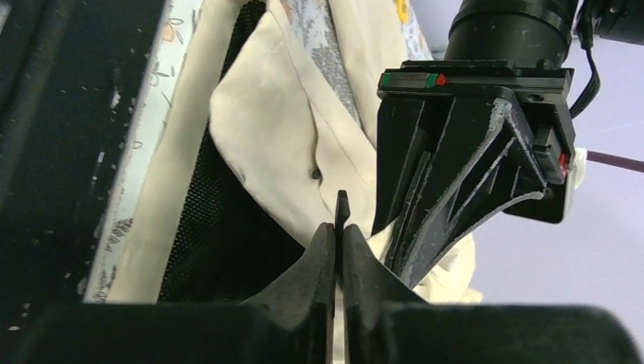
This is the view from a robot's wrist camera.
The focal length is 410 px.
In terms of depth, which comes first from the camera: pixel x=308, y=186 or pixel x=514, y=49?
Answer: Pixel x=514, y=49
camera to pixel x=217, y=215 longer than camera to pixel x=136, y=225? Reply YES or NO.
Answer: YES
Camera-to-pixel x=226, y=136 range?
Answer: 0.235 m
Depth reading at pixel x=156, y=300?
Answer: 0.207 m
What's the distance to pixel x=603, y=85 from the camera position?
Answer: 0.794 m
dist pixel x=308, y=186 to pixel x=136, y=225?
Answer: 0.151 m
